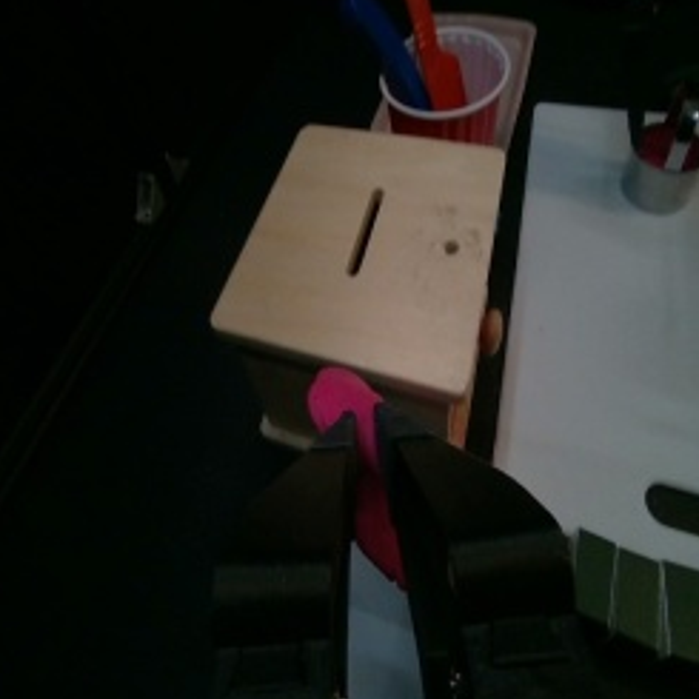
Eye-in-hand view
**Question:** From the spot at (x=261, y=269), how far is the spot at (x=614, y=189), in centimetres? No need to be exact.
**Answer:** roughly 32 cm

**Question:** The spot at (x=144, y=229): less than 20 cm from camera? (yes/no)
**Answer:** no

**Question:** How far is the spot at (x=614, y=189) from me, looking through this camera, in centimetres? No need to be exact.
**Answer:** roughly 39 cm

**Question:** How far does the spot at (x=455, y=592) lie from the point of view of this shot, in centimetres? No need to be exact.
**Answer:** roughly 7 cm

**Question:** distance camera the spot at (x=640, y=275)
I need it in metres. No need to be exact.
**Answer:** roughly 0.35 m

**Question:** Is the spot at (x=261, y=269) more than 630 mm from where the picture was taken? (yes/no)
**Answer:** no

